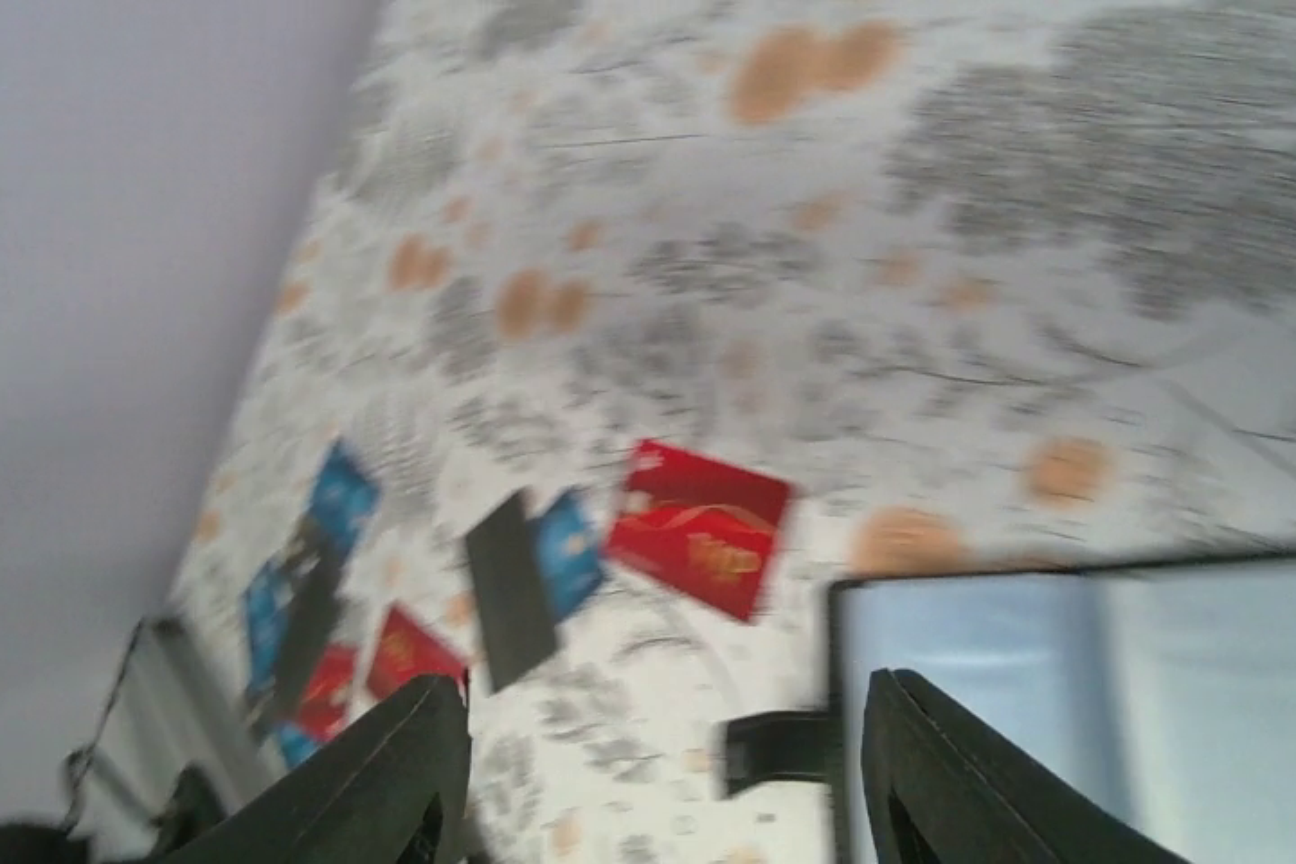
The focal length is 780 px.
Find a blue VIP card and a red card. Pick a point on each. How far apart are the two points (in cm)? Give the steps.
Blue VIP card: pixel (567, 548), depth ≈ 34.8 cm
Red card: pixel (701, 508), depth ≈ 30.4 cm
Offset in the image plane ≈ 6.1 cm
Depth offset = 34.8 - 30.4 = 4.4 cm
Distance = √(offset in the image plane² + depth offset²) = √(6.1² + 4.4²) = 7.5 cm
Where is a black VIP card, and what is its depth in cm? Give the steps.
Position in the image: (519, 638)
Edges: (494, 511), (526, 672)
Size in the image = √((526 - 494)² + (672 - 511)²) = 164 px
Physical size ≈ 8.2 cm
Distance = focal length × physical size / size in the image = 780 × 8.2 / 164 = 39.0 cm
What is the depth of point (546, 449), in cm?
37.5
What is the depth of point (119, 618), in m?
0.673
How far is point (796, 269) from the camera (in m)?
0.302
